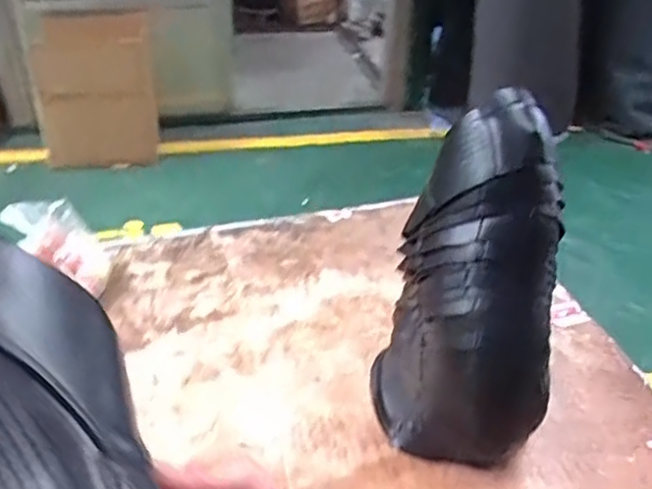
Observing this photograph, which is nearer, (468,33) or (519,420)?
(519,420)

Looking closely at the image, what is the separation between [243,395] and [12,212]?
478 millimetres

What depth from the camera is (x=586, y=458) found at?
85.1cm

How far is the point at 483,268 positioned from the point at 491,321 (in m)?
0.053

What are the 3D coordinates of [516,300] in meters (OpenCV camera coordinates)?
(0.192, 0.057, 0.676)

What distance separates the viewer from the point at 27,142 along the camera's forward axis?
2.711 meters

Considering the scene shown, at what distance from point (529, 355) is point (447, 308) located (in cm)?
9.5

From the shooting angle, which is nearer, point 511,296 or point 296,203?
point 511,296

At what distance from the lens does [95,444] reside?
0.815 ft

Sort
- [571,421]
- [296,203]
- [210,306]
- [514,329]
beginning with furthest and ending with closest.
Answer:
[296,203] > [210,306] > [571,421] > [514,329]

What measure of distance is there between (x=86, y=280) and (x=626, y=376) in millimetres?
829

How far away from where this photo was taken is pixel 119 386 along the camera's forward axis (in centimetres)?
28.6

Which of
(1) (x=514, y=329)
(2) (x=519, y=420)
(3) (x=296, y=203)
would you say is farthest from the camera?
(3) (x=296, y=203)

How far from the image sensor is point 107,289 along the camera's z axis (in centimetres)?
110.6

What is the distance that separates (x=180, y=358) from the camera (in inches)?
37.78

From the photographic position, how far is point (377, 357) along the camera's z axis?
94.3cm

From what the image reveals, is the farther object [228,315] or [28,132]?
[28,132]

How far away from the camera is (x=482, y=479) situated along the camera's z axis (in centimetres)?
80.4

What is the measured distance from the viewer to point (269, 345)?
1.009m

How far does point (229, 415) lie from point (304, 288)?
29.0 cm

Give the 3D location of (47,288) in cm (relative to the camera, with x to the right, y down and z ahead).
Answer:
(-12.2, 1.9, 29.4)

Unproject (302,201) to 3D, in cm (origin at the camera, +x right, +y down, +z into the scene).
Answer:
(-8.6, -16.0, 250.5)

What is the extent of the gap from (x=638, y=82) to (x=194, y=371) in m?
2.317
